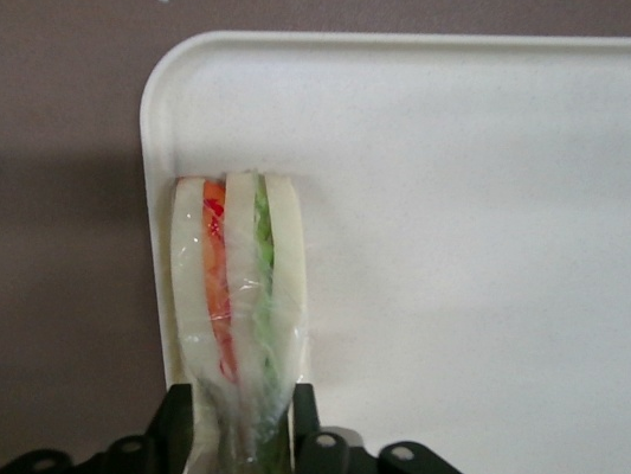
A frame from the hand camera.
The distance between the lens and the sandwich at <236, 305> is 15 centimeters.
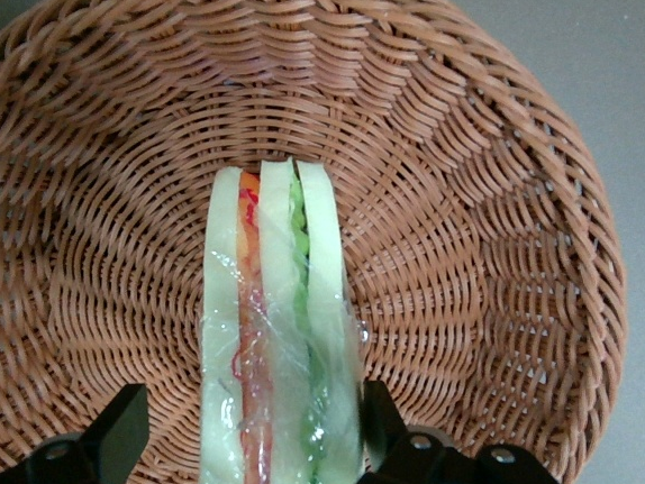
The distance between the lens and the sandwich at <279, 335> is 14 centimeters.
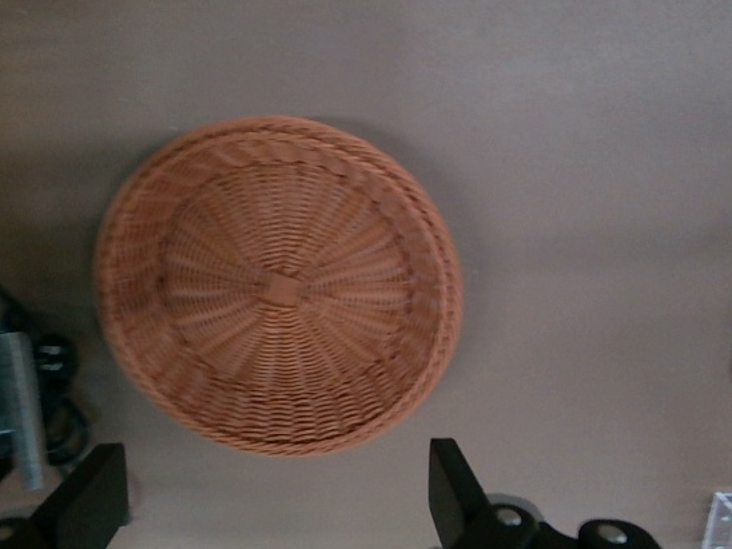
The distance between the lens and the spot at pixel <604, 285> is 47 centimeters.
